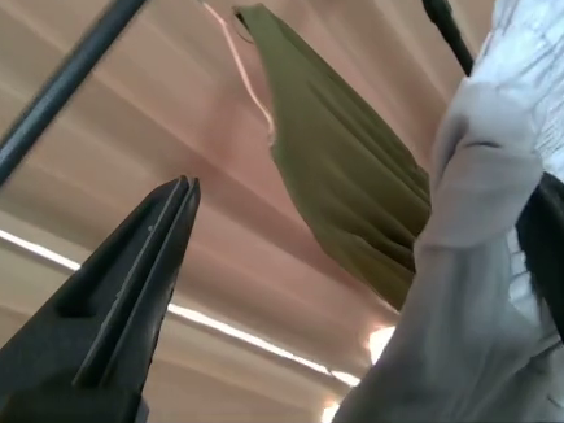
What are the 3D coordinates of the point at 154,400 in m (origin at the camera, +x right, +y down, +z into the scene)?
(-0.227, 0.342, 0.788)

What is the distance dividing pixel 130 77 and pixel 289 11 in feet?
0.929

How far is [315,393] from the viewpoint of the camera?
1004 millimetres

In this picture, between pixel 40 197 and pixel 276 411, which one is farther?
pixel 276 411

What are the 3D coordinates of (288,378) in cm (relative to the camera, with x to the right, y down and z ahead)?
(1.7, 36.6, 93.3)

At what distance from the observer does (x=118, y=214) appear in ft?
2.121

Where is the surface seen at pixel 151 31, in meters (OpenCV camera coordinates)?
(-0.174, -0.242, 0.582)

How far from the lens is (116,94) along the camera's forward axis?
0.590 meters

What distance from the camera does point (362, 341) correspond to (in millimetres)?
1053

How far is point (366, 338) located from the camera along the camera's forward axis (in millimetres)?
1054

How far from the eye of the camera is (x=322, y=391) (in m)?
1.017

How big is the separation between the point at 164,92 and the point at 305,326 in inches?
22.08

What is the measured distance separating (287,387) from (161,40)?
73.4cm

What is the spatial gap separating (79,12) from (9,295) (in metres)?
0.378

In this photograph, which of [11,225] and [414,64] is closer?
[11,225]

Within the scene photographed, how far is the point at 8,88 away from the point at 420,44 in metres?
0.743

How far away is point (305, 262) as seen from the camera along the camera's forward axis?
877 mm

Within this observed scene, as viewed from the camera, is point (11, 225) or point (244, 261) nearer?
point (11, 225)

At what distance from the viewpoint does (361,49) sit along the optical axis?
2.624 feet

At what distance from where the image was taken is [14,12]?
50.9 cm

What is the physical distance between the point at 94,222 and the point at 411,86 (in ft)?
2.230
